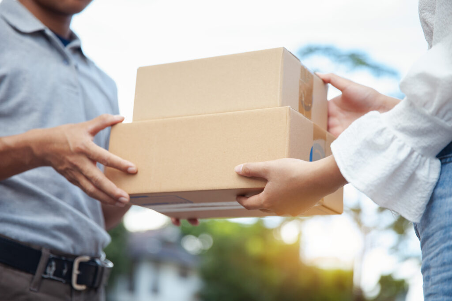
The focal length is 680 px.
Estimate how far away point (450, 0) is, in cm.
77.9
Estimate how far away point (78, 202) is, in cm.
117.8
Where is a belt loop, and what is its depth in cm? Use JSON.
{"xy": [39, 269], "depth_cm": 107.8}
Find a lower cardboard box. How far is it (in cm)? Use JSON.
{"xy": [213, 158], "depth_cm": 98.6}
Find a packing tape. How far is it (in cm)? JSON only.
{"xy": [305, 92], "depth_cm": 105.6}
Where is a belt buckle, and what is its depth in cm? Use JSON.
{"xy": [77, 272], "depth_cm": 113.5}
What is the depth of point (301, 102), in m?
1.035
